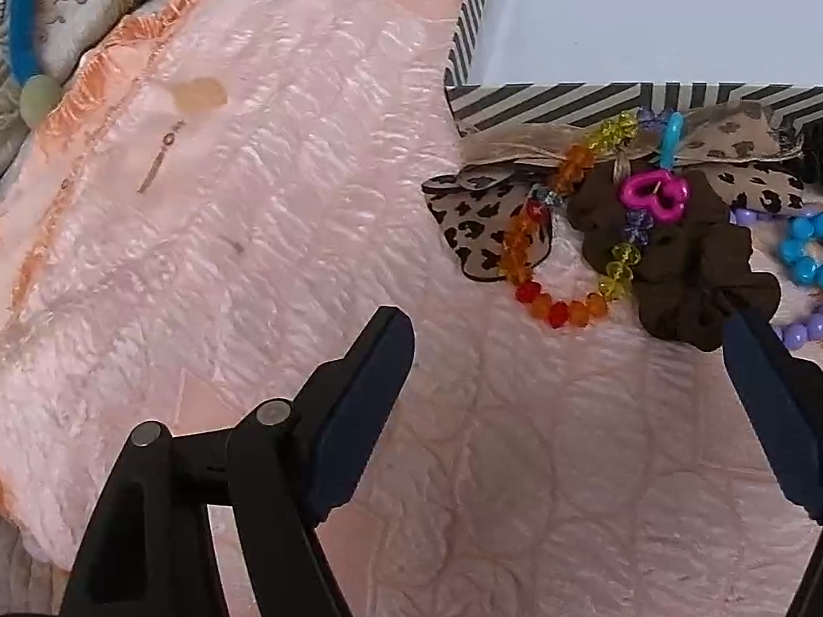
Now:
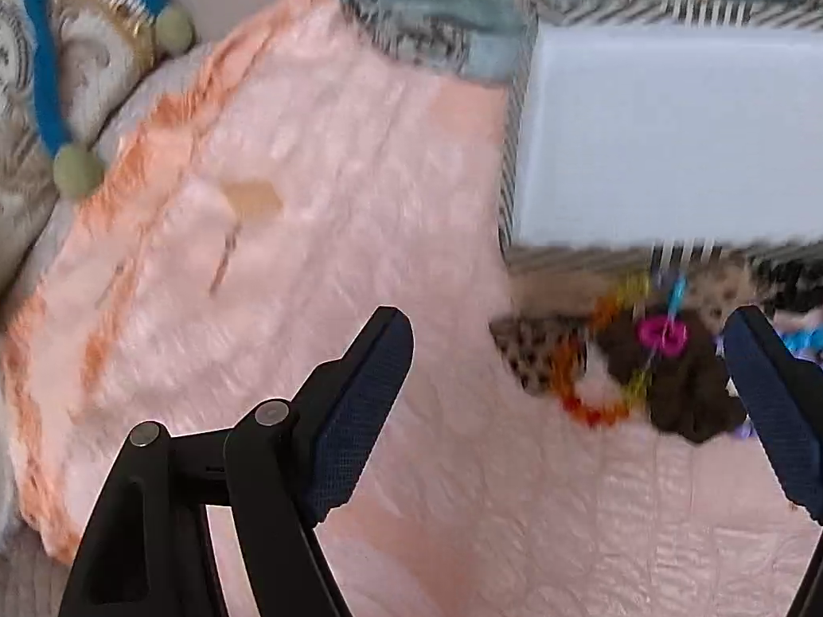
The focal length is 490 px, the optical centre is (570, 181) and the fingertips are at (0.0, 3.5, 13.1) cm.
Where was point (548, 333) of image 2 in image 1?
[502, 204]
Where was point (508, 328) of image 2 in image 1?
[445, 187]
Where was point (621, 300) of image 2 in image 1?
[596, 146]
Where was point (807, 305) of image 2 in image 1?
out of view
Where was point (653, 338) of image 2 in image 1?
[640, 199]
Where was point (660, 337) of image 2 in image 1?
[650, 197]
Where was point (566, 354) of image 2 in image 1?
[523, 225]
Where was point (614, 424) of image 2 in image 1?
[587, 324]
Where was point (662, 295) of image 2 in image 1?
[653, 141]
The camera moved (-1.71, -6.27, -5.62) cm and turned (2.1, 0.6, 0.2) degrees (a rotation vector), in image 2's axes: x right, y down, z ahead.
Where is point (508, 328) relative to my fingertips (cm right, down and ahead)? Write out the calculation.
Same point in image 1: (445, 187)
Lens distortion: small
With the camera's turn undone = (445, 187) rotated by (-2.1, -0.6, -0.2) degrees = (439, 205)
Parallax in y = 205 - 328 = -123 px
Pixels from centre = 205 - 181 = 24 px
Depth = (focal length · move down - pixels from centre · move ahead) / parallax = (490 · (-6.27) - 24 · (-5.62)) / (-123) = (-3072.3 - (-134.88)) / (-123) = -2937.42 / (-123) = 23.9 cm
Right of the camera ≈ -3.1 cm
Down from the camera ≈ 7.4 cm
From the fingertips = (right, down, depth) - fingertips = (-3.1, 7.4, 23.9) - (0.0, 3.5, 13.1) = (-3.1, 3.9, 10.8) cm
Between the fingers? no
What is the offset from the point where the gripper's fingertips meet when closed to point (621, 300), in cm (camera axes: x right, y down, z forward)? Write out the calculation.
Same point in image 1: (596, 146)
Lens distortion: small
With the camera's turn undone = (596, 146) rotated by (-2.1, -0.6, -0.2) degrees = (591, 164)
Parallax in y = 164 - 300 = -136 px
Pixels from centre = 164 - 181 = -17 px
Depth = (focal length · move down - pixels from centre · move ahead) / parallax = (490 · (-6.27) - (-17) · (-5.62)) / (-136) = (-3072.3 - 95.54) / (-136) = -3167.84 / (-136) = 23.3 cm
Right of the camera ≈ 2.5 cm
Down from the camera ≈ 5.8 cm
From the fingertips = (right, down, depth) - fingertips = (2.5, 5.8, 23.3) - (0.0, 3.5, 13.1) = (2.5, 2.3, 10.2) cm
Between the fingers? no
